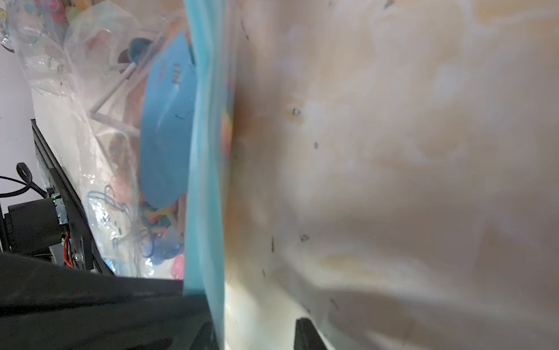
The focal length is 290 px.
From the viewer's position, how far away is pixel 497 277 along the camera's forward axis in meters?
0.07

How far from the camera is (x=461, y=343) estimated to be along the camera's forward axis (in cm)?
7.4

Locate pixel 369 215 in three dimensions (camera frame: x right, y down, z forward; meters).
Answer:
(0.025, 0.011, 0.085)

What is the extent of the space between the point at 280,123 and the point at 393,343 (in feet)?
0.24

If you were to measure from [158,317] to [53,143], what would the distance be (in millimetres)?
480

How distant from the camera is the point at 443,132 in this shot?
6.8cm

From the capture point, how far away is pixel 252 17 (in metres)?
0.10

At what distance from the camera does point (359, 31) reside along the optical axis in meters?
0.08

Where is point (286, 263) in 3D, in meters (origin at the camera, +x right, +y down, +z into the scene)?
(0.002, 0.032, 0.112)

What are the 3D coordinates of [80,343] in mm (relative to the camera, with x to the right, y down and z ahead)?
(-54, 42, 73)

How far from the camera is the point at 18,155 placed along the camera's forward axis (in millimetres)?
572

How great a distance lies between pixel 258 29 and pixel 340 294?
88 millimetres

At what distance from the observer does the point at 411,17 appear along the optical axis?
2.68 inches

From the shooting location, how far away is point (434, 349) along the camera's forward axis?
7.9 centimetres

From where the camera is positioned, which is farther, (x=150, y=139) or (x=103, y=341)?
(x=150, y=139)

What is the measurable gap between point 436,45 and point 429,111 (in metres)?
0.01

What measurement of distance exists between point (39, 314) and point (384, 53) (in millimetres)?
111

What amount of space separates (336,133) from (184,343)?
0.281 ft

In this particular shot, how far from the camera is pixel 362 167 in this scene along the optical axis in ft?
0.27

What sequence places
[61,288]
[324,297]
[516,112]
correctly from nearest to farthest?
1. [516,112]
2. [61,288]
3. [324,297]

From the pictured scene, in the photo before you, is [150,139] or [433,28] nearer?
[433,28]

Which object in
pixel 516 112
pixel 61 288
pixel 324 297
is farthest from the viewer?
pixel 324 297

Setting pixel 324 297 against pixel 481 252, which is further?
pixel 324 297
